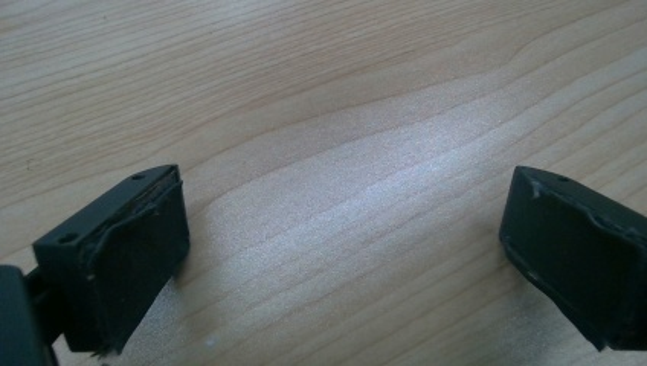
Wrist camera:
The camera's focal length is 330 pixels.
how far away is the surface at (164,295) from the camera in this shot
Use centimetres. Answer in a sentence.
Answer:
The distance between the camera and the surface at (164,295) comes out to 11.9 centimetres.
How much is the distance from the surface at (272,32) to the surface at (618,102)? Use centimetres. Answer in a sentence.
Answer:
The segment joining the surface at (272,32) and the surface at (618,102) has a length of 16.2 centimetres.
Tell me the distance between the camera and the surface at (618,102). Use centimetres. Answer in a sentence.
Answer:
In this image, the depth of the surface at (618,102) is roughly 14.8 centimetres.
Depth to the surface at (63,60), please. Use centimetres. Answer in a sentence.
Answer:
From where the picture was taken, the surface at (63,60) is about 15.5 centimetres away.
